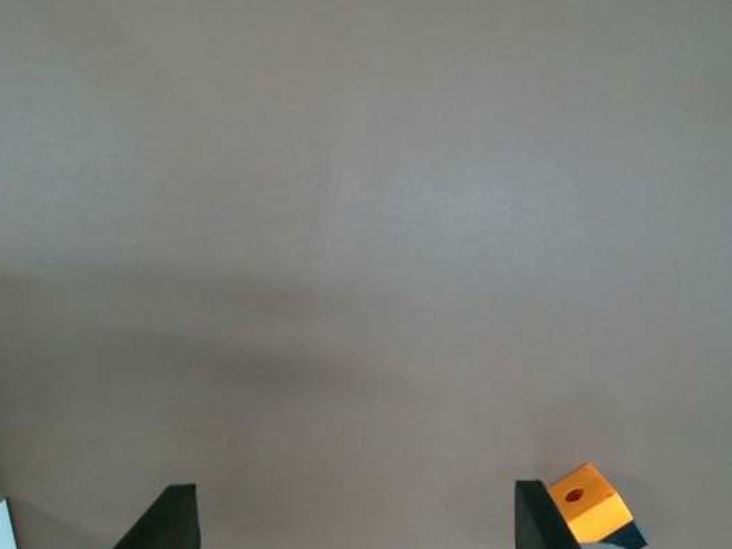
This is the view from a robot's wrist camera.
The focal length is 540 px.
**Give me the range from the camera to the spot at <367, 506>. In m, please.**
About 0.594 m.

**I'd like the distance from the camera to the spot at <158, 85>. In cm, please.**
About 57.3 cm.

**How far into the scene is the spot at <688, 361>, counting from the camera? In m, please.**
About 0.573 m.

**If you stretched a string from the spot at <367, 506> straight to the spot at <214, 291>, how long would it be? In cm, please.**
About 29.1 cm.

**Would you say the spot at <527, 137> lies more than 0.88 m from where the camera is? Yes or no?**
No.

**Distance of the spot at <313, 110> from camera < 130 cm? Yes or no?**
Yes.

